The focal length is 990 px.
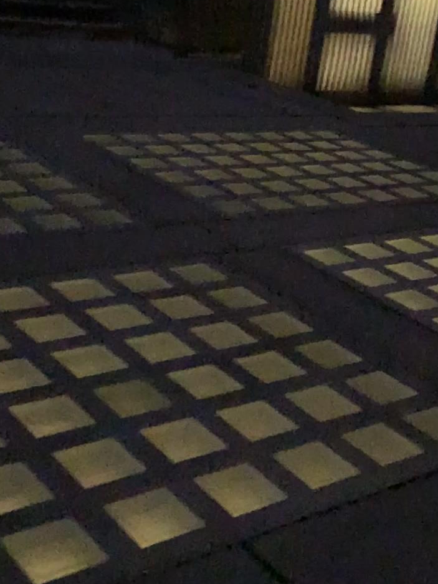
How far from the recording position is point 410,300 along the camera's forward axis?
4.14m

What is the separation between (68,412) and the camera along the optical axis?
9.53 feet

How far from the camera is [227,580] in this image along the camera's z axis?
2285mm

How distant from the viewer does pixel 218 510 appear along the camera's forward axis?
254 cm

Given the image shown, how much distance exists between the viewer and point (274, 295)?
157 inches

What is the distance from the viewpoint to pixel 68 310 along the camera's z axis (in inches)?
141

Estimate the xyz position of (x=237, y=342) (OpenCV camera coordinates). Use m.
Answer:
(0.06, 0.18, 3.53)

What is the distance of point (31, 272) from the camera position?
3.85m

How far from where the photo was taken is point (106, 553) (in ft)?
7.64

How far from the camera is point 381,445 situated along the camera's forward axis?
9.69 feet
